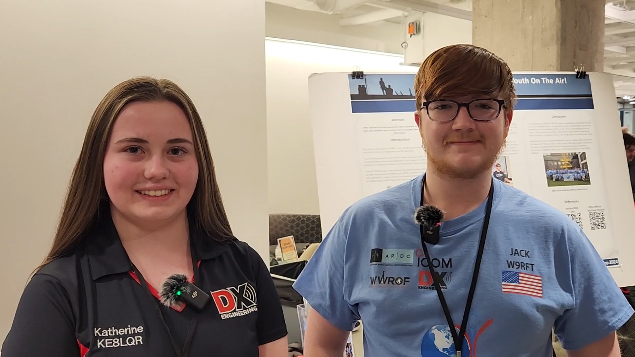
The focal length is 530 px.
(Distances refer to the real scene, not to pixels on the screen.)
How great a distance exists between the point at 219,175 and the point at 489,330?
2603mm

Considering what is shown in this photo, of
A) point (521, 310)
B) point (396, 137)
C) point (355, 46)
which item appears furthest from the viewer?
point (355, 46)

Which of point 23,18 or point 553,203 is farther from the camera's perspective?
point 23,18

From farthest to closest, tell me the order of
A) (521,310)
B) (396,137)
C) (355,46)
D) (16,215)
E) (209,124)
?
1. (355,46)
2. (209,124)
3. (16,215)
4. (396,137)
5. (521,310)

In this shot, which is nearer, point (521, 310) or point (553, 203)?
point (521, 310)

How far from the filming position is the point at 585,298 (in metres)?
1.21

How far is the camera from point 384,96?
2.21 m

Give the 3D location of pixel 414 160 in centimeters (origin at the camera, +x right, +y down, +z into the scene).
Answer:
(40, -7, 219)

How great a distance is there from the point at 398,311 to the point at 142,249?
0.60 m

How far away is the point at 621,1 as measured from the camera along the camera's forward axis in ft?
18.7

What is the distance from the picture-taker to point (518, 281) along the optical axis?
46.5 inches

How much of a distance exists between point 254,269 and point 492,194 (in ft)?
2.02

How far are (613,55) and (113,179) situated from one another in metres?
9.44

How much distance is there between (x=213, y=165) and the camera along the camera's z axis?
4.39 ft

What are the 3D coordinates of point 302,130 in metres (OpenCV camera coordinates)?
(-0.18, -0.60, 6.69)

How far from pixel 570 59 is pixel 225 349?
2.83 metres

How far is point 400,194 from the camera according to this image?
1338 mm

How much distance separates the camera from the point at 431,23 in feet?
21.5

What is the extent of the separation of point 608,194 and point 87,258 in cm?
215

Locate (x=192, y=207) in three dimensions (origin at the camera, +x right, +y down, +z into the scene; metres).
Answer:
(-0.31, 0.07, 1.32)

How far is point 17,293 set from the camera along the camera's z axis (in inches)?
111

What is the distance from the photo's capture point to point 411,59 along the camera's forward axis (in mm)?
6850

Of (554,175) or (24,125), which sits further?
(24,125)
